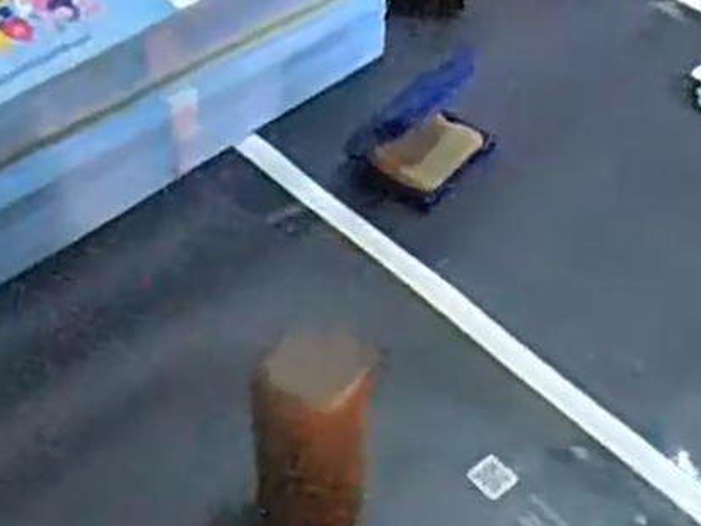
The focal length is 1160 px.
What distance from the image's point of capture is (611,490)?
1.692 feet

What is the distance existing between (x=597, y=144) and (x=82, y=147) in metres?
0.286

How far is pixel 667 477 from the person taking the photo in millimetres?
521

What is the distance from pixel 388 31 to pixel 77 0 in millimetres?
221

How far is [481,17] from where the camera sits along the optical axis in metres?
0.734

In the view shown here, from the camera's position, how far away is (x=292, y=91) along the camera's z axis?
0.680 m

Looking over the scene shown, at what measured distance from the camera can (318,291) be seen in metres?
0.571

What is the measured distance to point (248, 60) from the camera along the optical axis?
64.3cm

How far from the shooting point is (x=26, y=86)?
53.3cm

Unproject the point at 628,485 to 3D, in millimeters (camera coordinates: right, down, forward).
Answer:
(117, 95, 517)

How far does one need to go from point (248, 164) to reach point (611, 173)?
0.197m

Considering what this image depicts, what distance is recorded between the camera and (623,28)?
0.741m

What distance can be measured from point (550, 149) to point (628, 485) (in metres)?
0.214

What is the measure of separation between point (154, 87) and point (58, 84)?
0.065 m

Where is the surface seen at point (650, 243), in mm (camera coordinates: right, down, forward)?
(152, -10, 626)

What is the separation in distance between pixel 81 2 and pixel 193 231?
131mm

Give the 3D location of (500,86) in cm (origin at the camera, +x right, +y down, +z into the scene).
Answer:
(8.5, -10.2, 68.9)

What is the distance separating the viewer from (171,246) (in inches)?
23.69
